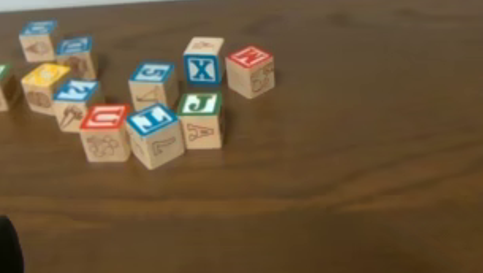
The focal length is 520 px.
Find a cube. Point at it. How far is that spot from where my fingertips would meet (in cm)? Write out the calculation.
Where the fingertips would meet: at (269, 261), depth ~ 9.5 cm
Cube: at (105, 135), depth ~ 36.1 cm
Ahead = object depth - fingertip depth = 36.1 - 9.5 = 26.6 cm
Right of the fingertips ~ -11.6 cm
Down from the fingertips ~ 1.0 cm
Straight-line distance = sqrt(ahead**2 + right**2 + down**2) = sqrt(26.6**2 + (-11.6)**2 + 1.0**2) = 29.0 cm
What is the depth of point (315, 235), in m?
0.30
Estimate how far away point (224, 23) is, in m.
0.56
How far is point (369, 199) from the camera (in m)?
0.33
